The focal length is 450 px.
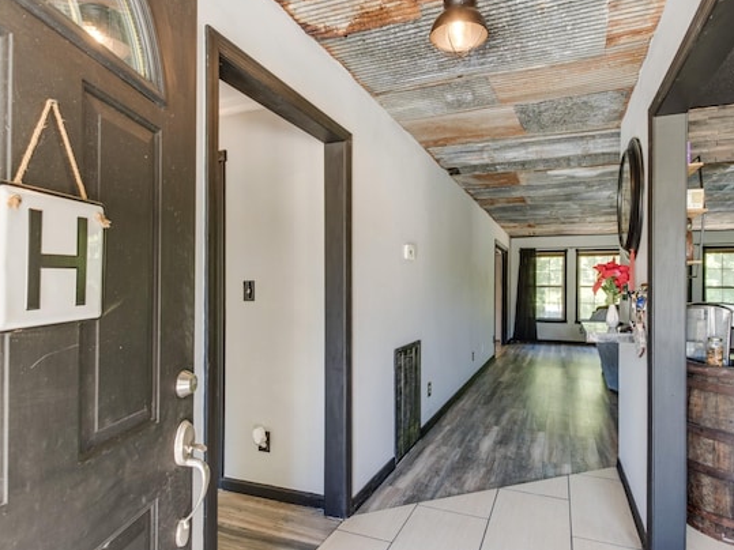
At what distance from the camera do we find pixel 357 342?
245cm

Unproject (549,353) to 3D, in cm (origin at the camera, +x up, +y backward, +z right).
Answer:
(-139, -800, 325)

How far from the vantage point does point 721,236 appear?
8195mm

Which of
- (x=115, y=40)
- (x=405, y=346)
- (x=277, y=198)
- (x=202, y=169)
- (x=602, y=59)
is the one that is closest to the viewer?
(x=115, y=40)

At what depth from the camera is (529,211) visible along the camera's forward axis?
6.45 meters

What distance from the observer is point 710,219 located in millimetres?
6973

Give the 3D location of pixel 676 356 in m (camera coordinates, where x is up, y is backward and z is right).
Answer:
(-0.34, -1.91, 1.31)

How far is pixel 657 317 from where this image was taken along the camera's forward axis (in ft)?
6.36

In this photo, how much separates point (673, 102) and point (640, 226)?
0.69 m

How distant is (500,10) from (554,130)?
5.08 feet

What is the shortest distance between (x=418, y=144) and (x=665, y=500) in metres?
2.65

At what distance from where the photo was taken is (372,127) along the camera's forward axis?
268cm

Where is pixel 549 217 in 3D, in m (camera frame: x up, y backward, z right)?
(0.89, -6.93, 2.81)

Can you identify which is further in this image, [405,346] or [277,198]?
[405,346]

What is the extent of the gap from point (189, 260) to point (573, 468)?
2961 mm

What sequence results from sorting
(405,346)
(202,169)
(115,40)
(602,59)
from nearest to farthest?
(115,40) → (202,169) → (602,59) → (405,346)

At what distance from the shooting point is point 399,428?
3042mm

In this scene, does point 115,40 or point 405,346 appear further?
point 405,346

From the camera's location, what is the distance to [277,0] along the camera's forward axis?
173 cm

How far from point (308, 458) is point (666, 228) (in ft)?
6.82

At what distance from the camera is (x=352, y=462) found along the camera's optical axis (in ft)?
7.85

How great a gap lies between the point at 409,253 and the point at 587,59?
1572mm
